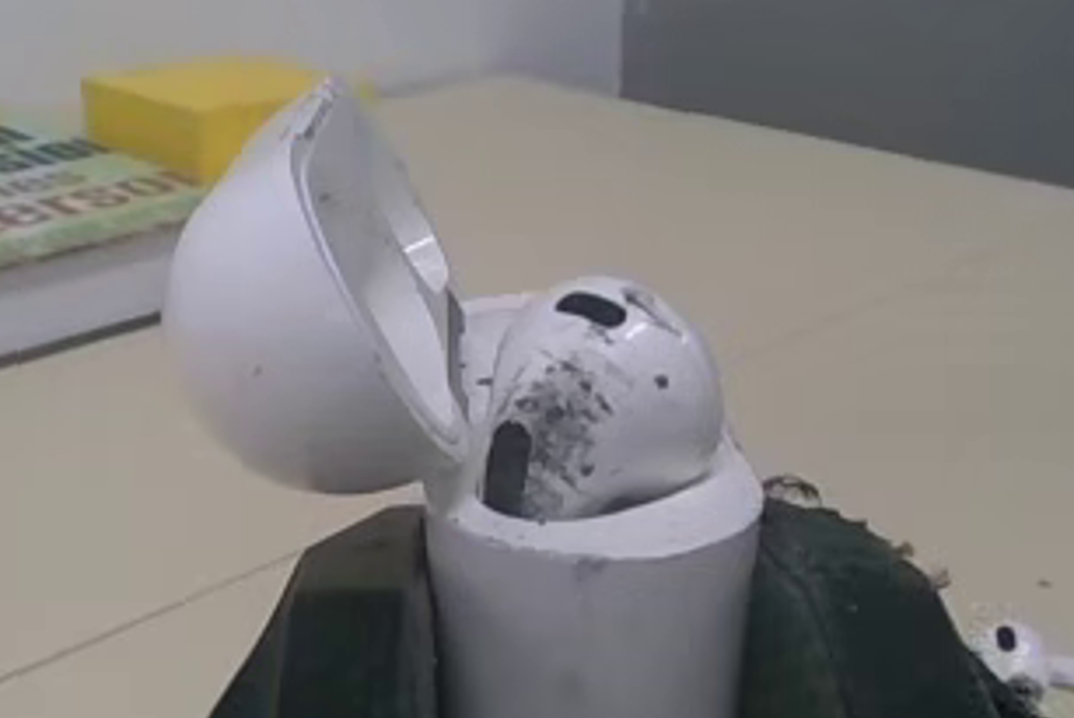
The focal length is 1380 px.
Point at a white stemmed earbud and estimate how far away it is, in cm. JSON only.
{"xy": [599, 390], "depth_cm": 7.6}
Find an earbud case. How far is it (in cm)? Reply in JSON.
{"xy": [330, 348], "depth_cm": 7.2}
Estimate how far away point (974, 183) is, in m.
0.67
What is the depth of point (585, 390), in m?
0.08
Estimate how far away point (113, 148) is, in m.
0.61
